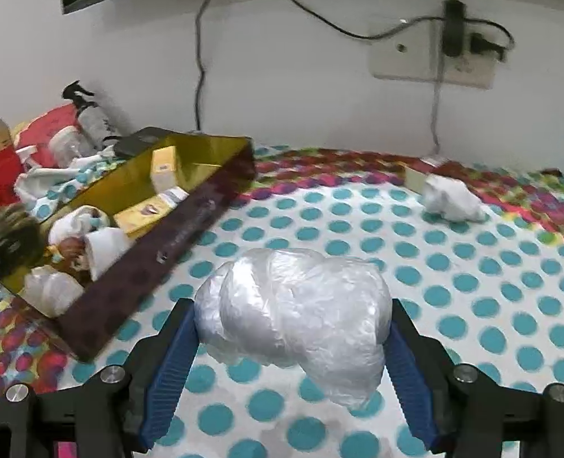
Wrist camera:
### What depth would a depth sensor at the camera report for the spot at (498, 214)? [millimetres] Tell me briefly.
Somewhere near 342 mm.

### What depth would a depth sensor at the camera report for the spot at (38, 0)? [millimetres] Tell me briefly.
Somewhere near 540 mm.

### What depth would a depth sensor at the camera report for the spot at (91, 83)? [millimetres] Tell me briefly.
Somewhere near 633 mm.

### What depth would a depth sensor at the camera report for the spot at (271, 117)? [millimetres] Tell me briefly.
Somewhere near 540 mm.

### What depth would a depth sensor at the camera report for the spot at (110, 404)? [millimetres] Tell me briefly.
Somewhere near 65 mm.

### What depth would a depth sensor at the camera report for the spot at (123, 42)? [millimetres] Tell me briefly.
Somewhere near 548 mm.

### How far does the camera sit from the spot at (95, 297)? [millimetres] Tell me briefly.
That's 240 mm.

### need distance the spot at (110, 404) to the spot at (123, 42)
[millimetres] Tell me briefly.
~678 mm

